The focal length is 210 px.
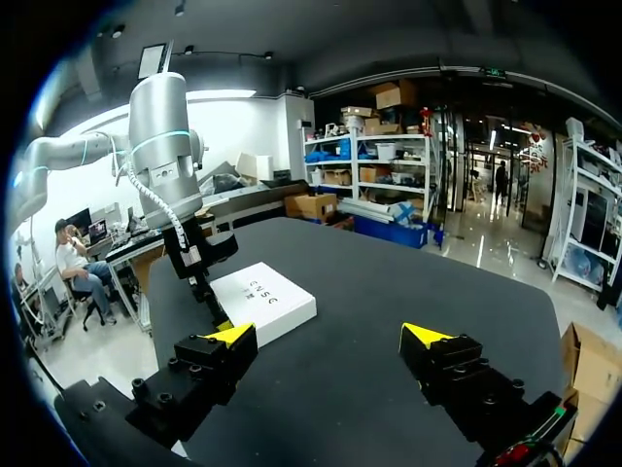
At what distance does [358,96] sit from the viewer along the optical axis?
10.306 ft

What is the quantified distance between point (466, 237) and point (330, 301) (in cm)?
315.8

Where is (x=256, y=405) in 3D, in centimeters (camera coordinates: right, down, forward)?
(-9.0, 20.3, 19.7)

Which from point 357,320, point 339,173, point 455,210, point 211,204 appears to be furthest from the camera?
point 455,210

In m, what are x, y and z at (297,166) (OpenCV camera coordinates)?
(-0.537, -1.584, 3.715)

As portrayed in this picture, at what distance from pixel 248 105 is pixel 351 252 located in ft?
12.182

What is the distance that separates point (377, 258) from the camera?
57.0 centimetres

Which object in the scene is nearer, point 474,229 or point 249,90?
point 249,90

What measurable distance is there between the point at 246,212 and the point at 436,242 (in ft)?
7.958

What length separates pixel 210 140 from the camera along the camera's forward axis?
2591 mm

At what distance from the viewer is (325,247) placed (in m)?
0.663

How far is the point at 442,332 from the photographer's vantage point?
29.3cm

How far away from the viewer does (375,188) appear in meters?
3.149

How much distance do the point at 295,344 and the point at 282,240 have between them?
1.613ft

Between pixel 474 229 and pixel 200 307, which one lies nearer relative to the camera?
pixel 200 307

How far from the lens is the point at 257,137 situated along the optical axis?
3.171m

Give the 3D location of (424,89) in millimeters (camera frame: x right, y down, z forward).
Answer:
(1564, -2519, 2230)

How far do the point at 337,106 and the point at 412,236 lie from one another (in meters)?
3.055

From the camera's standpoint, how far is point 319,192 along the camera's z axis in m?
2.524

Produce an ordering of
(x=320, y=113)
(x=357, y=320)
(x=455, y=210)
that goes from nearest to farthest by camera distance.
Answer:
(x=357, y=320)
(x=320, y=113)
(x=455, y=210)

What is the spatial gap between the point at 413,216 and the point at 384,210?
0.426 m

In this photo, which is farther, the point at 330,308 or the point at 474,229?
the point at 474,229

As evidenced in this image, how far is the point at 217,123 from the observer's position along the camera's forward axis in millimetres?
2568
